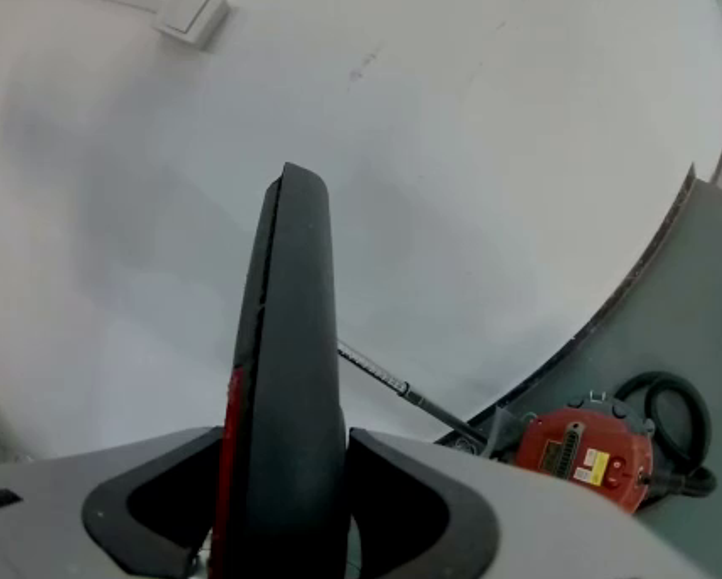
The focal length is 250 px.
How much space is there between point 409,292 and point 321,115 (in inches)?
15.05

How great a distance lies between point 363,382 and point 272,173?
1.790 ft

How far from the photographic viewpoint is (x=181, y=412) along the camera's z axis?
645 mm

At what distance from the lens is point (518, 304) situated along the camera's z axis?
0.652 meters

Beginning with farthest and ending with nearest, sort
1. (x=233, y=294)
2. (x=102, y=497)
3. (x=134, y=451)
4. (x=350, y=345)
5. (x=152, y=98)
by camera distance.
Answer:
(x=350, y=345)
(x=233, y=294)
(x=152, y=98)
(x=134, y=451)
(x=102, y=497)

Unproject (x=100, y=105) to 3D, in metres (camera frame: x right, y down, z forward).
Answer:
(-0.429, -0.348, 0.246)

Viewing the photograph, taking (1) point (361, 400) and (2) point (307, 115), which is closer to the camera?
(2) point (307, 115)

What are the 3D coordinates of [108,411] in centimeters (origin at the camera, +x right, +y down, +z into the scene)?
(-92.9, 46.5, 59.8)

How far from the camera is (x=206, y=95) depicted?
1.006 ft

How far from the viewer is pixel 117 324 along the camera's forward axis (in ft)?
1.483

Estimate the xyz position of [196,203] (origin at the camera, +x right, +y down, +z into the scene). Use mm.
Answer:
(-286, -162, 384)

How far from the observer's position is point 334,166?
41.3 centimetres

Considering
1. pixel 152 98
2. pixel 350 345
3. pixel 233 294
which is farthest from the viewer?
pixel 350 345

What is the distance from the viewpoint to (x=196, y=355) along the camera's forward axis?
1.784ft

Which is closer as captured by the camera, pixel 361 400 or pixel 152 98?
pixel 152 98

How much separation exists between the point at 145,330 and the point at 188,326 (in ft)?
0.412

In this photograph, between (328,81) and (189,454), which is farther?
(328,81)

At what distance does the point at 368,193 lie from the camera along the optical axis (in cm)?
44.7

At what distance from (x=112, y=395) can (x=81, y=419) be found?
40.7 cm

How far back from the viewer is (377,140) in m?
0.407

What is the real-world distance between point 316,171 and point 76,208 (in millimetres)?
504

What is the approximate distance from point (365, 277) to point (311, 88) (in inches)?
13.93

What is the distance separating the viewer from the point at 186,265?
0.433 metres
